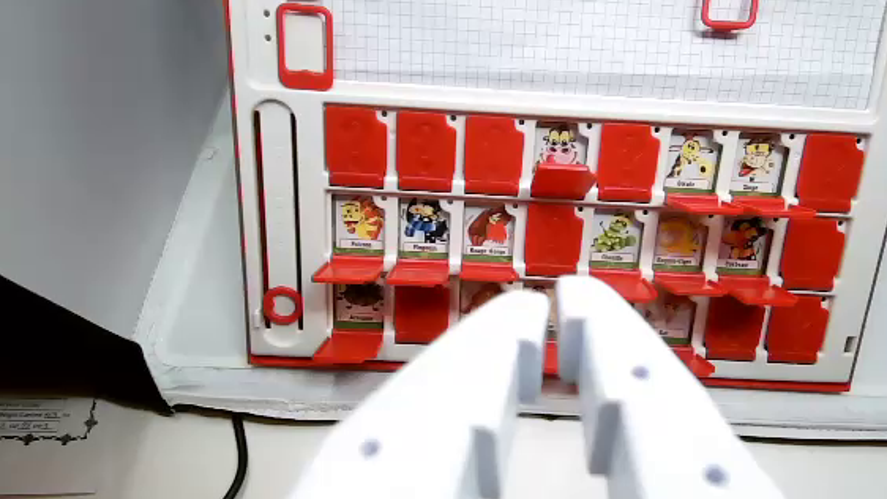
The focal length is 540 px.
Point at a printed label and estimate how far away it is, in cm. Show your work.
Pixel: (422, 215)
Opposite edges: (401, 227), (449, 229)
Span in the image = sqrt((449 - 401)**2 + (229 - 227)**2) = 48 px
Actual span ~ 2.4 cm
Depth = focal length * actual span / span in the image = 540 * 2.4 / 48 = 27.0 cm
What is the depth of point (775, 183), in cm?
26.7
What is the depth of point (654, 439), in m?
0.064
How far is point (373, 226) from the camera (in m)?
0.273
